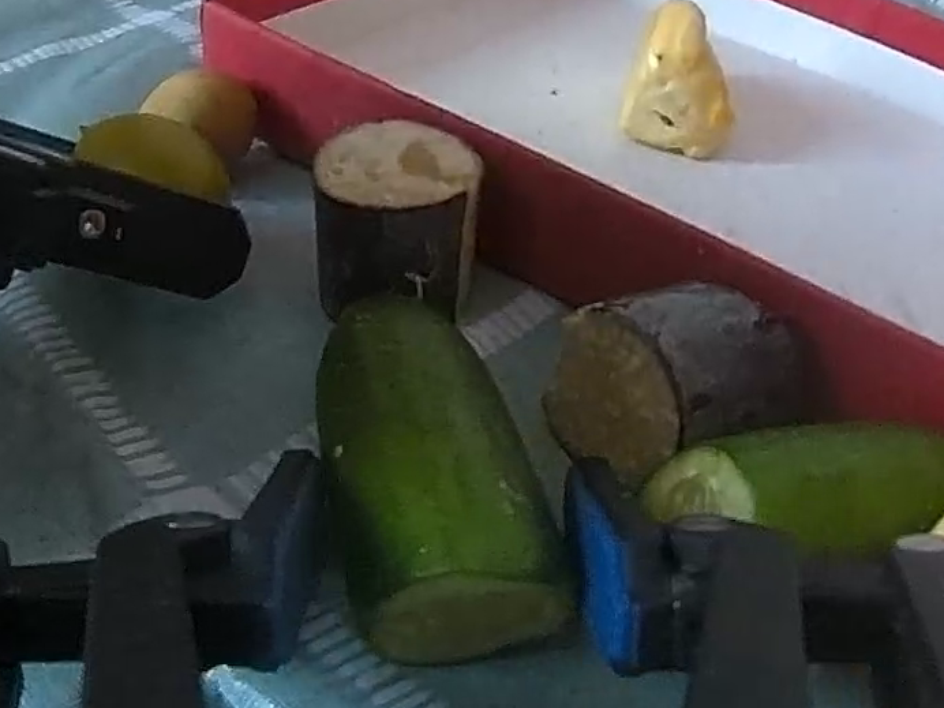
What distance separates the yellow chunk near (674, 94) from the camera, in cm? 27
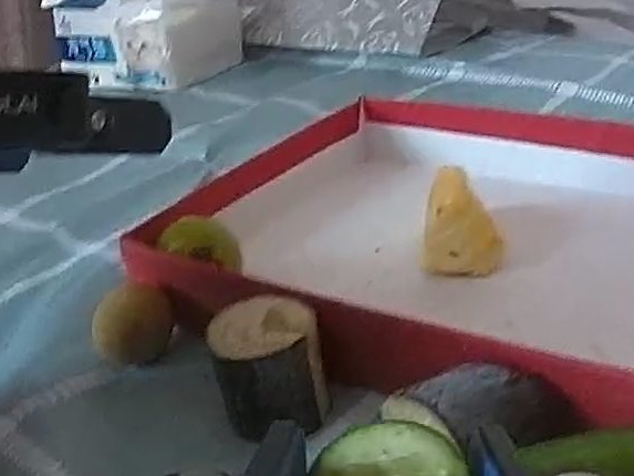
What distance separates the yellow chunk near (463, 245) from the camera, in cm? 32
